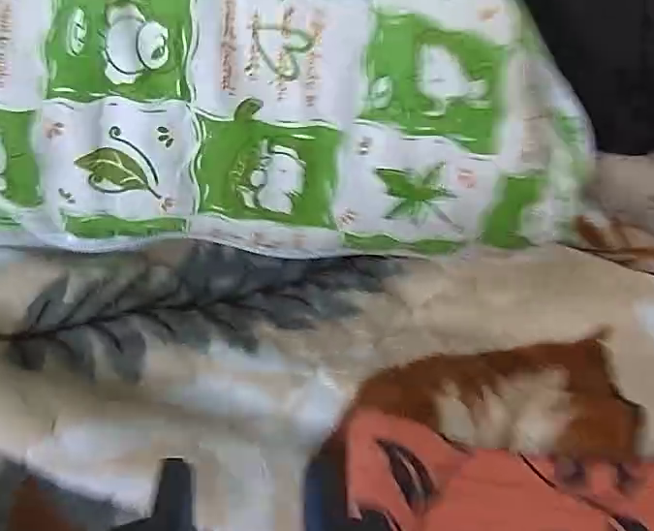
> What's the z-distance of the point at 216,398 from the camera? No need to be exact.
about 21cm
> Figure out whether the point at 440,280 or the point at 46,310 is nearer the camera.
the point at 46,310
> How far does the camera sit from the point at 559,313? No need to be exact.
about 27cm
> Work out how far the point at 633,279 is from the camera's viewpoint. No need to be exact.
about 28cm
